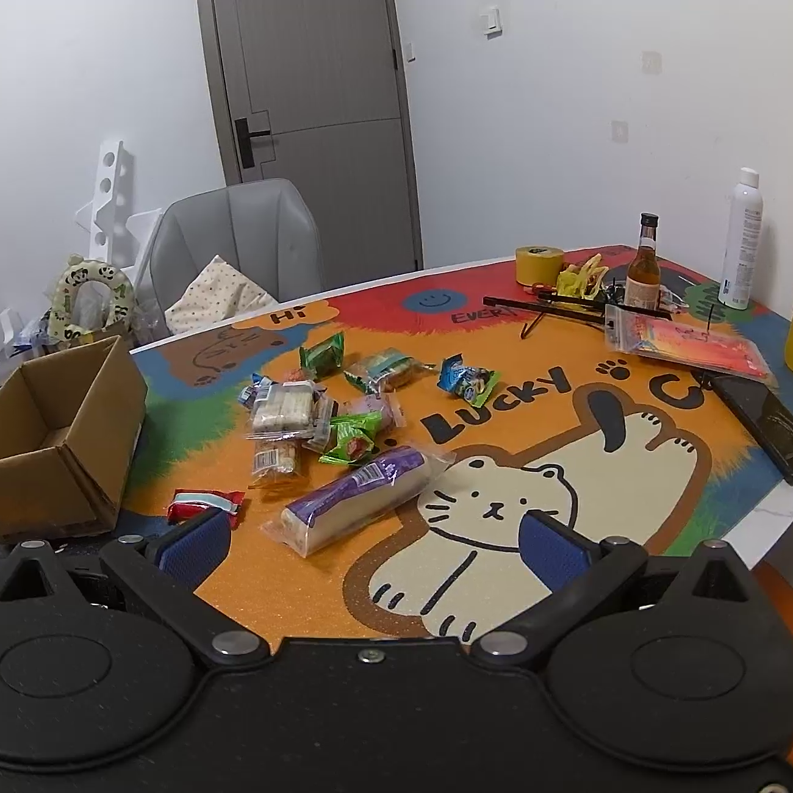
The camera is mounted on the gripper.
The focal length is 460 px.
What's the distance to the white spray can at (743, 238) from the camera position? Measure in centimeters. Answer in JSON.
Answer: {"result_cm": 50.2}
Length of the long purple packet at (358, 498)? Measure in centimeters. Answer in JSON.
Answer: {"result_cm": 13.5}
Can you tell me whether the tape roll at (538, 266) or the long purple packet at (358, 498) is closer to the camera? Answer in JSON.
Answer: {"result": "long purple packet"}
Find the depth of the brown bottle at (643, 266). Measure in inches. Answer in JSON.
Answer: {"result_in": 20.8}
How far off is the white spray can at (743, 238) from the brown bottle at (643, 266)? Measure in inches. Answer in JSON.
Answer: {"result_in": 8.7}
